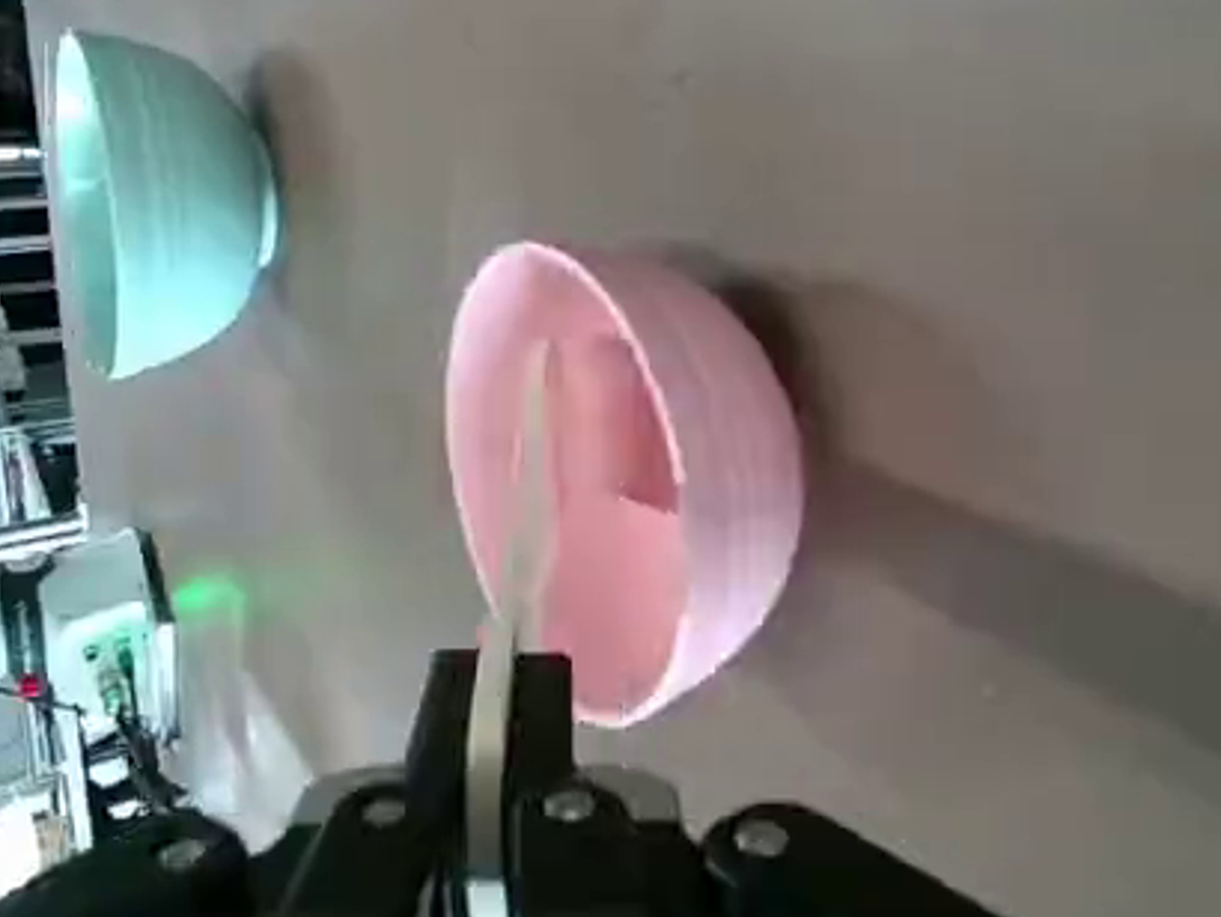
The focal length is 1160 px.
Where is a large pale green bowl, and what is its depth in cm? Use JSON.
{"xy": [165, 174], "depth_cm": 58.2}
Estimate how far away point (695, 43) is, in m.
0.308
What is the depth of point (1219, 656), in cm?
20.0
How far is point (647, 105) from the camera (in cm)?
33.1
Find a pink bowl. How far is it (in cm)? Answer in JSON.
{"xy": [668, 412], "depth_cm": 23.7}
